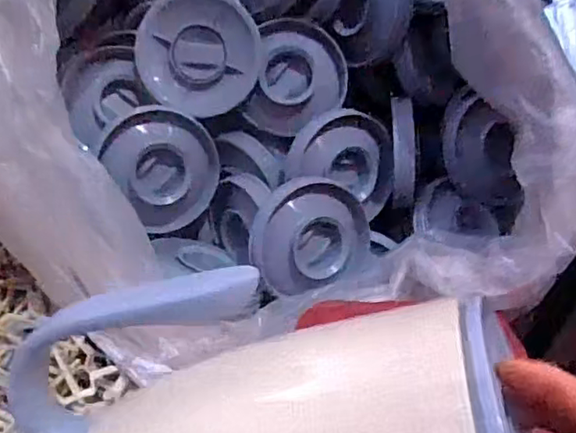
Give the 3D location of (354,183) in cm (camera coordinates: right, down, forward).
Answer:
(7.6, -3.7, 69.2)

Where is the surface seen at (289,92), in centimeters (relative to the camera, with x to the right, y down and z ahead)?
(0.2, -14.4, 71.0)

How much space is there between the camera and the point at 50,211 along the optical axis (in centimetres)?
50.6

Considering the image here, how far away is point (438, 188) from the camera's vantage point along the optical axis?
2.383 feet

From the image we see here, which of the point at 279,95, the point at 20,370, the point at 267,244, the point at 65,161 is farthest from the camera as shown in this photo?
the point at 279,95

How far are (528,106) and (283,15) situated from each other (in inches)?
11.64

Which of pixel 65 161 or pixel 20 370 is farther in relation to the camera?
pixel 65 161

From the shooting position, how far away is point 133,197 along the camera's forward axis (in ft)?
2.160

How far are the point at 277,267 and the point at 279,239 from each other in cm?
2.9

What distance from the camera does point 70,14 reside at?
73.1 centimetres

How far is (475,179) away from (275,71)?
26.9cm

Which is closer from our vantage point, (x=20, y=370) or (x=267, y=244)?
(x=20, y=370)

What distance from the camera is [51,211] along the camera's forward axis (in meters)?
0.506

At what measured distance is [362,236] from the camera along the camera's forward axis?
2.246ft

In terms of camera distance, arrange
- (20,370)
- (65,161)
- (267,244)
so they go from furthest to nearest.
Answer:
(267,244) > (65,161) > (20,370)

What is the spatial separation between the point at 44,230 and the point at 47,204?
27mm

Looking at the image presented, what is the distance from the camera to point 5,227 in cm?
54.1

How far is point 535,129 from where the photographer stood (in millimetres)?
546

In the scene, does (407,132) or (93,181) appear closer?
(93,181)

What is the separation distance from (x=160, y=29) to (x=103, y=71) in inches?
3.24

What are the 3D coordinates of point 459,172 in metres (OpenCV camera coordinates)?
(0.204, -0.053, 0.725)

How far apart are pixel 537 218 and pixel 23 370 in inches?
17.63

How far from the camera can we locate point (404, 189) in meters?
0.705
